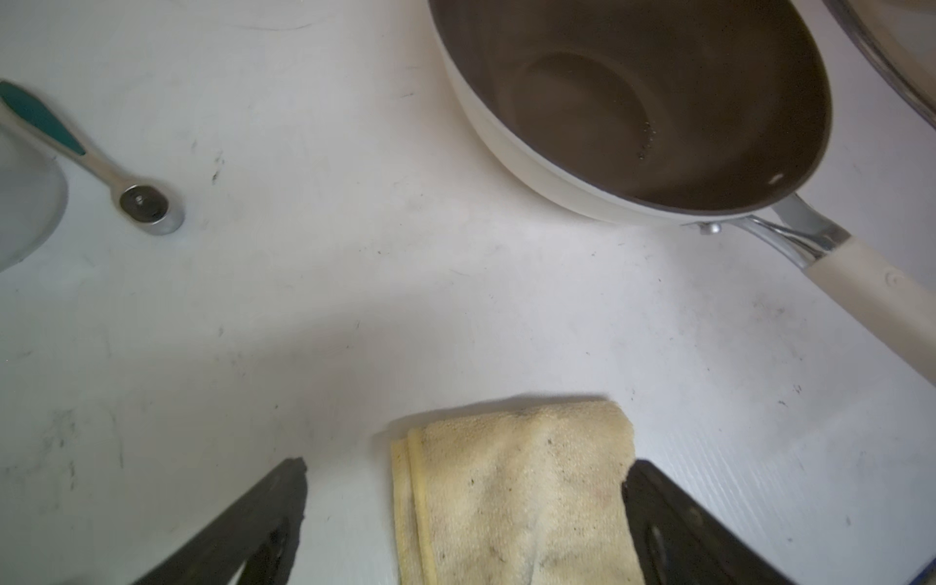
If the pan near (x=654, y=110) were pushed to the right in the image, would it end up nearer the photo's centre?
No
To hold on to the pan near (x=654, y=110) for as long as possible while panning, which way should the camera go, right or left?
Right
